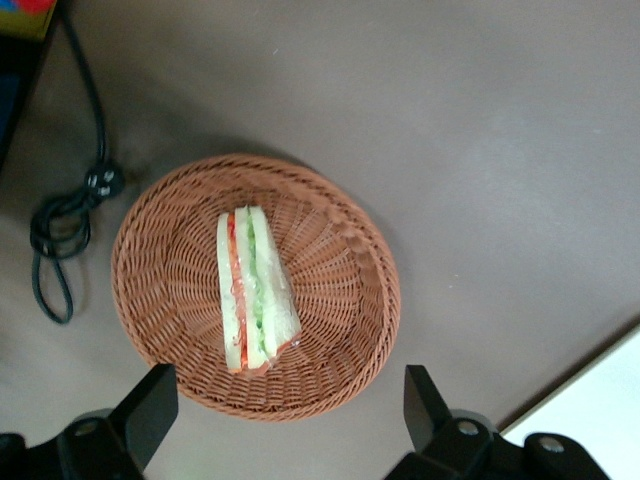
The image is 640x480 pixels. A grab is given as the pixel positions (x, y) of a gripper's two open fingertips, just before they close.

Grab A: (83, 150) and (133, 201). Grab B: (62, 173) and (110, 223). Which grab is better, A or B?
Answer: B

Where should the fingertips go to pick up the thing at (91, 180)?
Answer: [[52, 177], [112, 224]]

